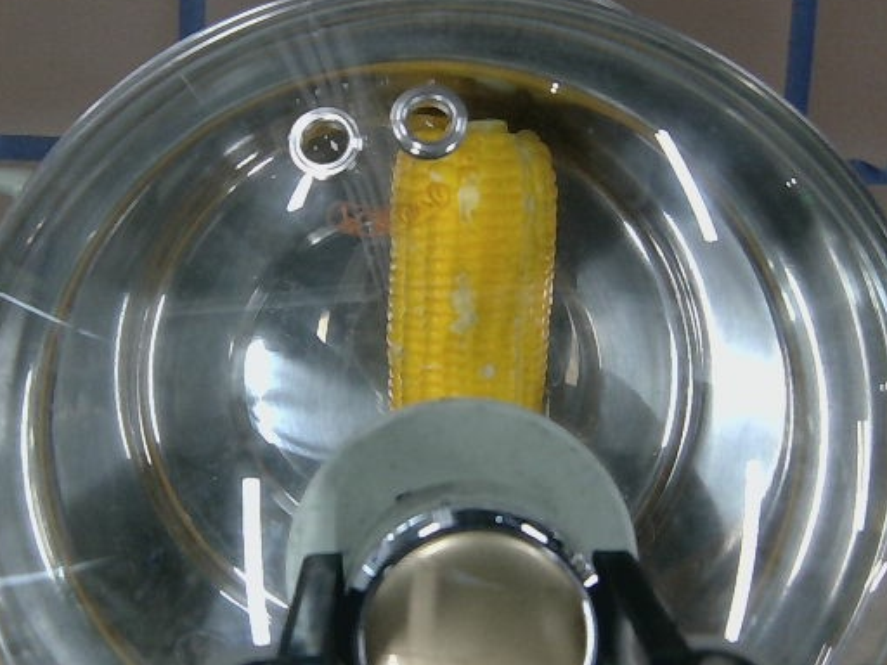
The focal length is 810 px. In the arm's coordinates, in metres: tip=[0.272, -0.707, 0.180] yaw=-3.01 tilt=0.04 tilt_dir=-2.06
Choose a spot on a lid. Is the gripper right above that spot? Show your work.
Lid: pixel (686, 284)
Where the gripper would land: (466, 596)
Gap right in the picture ≈ 0.081 m
Gap up in the picture ≈ 0.055 m
Picture right, in the arm's axes = (cos(yaw), sin(yaw)) = (cos(-3.01), sin(-3.01)) = (-0.991, -0.131)
Picture up, in the arm's axes = (-sin(yaw), cos(yaw)) = (0.131, -0.991)
Move = gap right × picture right + gap up × picture up = 0.081 × (-0.991, -0.131) + 0.055 × (0.131, -0.991) = (-0.073, -0.065) m
Goal = tip + move = (0.272, -0.707) + (-0.073, -0.065) = (0.199, -0.772) m
Distance to move = √((-0.073)² + (-0.065)²) = 0.098 m
Lined up (within 0.02 m)? 0.098 ≥ 0.02, so no
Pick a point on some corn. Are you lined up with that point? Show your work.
Corn: pixel (475, 212)
Where the gripper would land: (466, 596)
Gap right in the picture ≈ 0.010 m
Gap up in the picture ≈ 0.078 m
Picture right, in the arm's axes = (cos(yaw), sin(yaw)) = (cos(-3.01), sin(-3.01)) = (-0.991, -0.131)
Picture up, in the arm's axes = (-sin(yaw), cos(yaw)) = (0.131, -0.991)
Move = gap right × picture right + gap up × picture up = 0.010 × (-0.991, -0.131) + 0.078 × (0.131, -0.991) = (0.000, -0.079) m
Goal = tip + move = (0.272, -0.707) + (0.000, -0.079) = (0.272, -0.786) m
Distance to move = √(0.000² + (-0.079)²) = 0.079 m
Lined up (within 0.02 m)? 0.079 ≥ 0.02, so no
